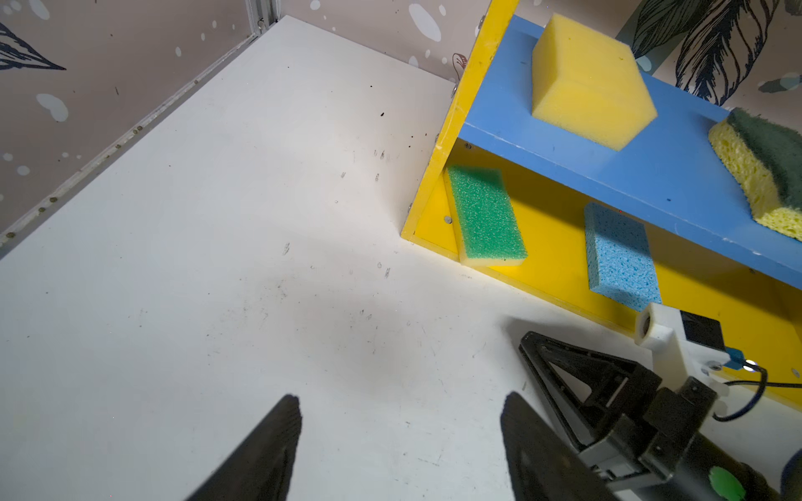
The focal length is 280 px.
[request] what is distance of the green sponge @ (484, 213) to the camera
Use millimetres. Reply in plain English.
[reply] I'd say 303 millimetres.
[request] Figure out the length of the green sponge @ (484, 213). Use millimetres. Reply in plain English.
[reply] My estimate is 115 millimetres.
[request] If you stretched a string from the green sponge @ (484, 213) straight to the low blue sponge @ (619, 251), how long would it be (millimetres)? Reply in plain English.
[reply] Around 172 millimetres, point to point.
